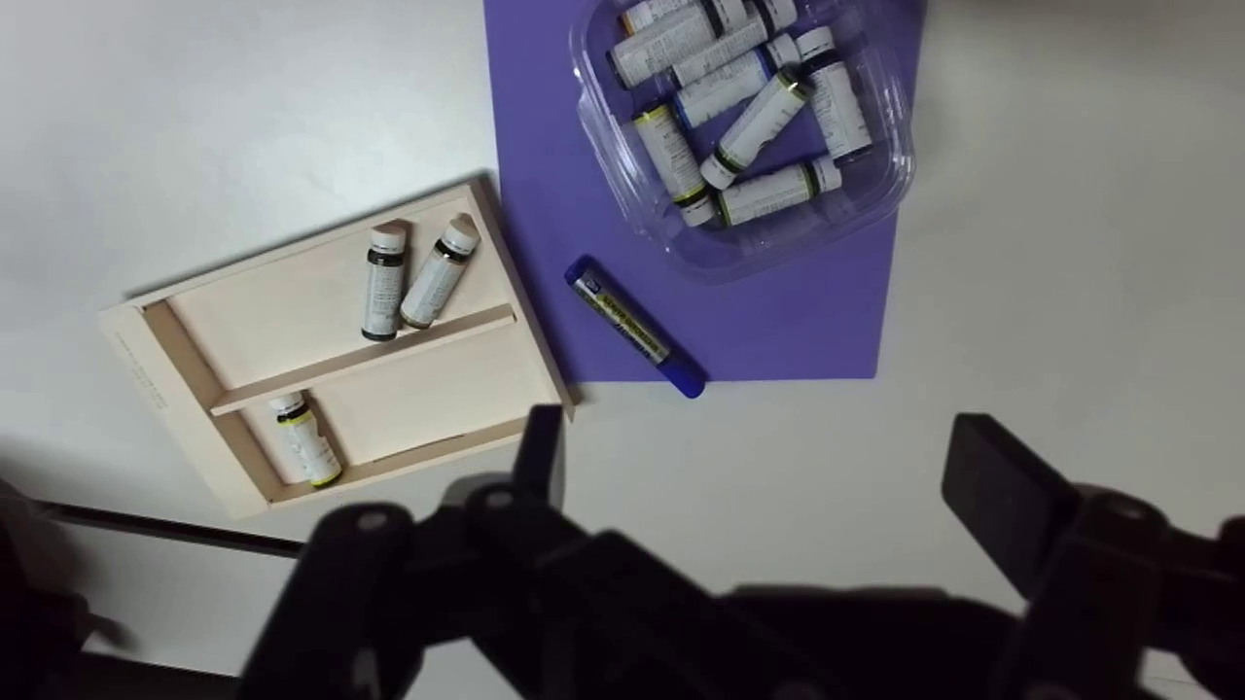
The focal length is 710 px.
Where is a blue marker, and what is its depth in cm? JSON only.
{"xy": [638, 328], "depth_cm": 48.6}
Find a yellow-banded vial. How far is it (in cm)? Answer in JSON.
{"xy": [308, 444], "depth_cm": 52.7}
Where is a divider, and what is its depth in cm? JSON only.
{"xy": [365, 362], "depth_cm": 49.8}
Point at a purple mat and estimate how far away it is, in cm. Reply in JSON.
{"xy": [807, 332], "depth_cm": 50.3}
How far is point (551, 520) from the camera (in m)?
0.111
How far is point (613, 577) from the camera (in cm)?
9.0
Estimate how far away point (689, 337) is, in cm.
50.7
